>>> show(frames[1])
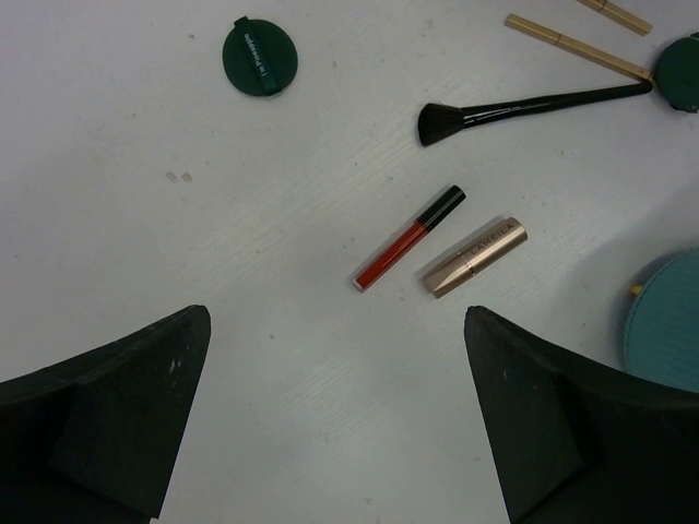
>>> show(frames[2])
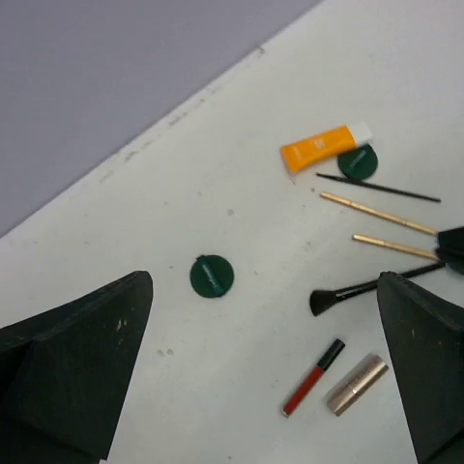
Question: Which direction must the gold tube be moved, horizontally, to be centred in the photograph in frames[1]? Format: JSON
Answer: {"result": "left"}

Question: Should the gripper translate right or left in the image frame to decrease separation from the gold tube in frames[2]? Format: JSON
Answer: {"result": "right"}

